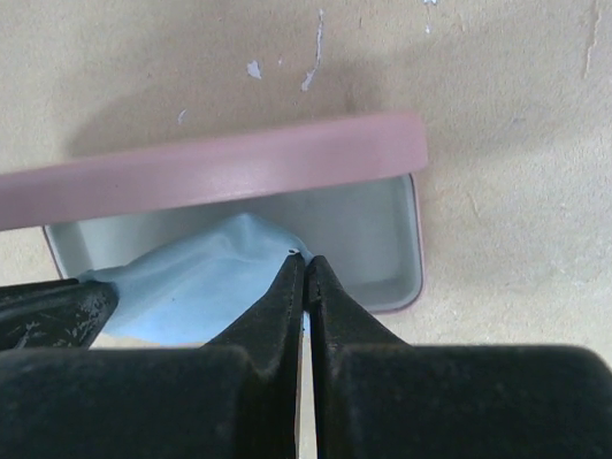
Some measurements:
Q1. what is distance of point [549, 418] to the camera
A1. 1.2 inches

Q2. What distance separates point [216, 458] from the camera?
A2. 1.3 inches

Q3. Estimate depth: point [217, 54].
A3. 7.1 inches

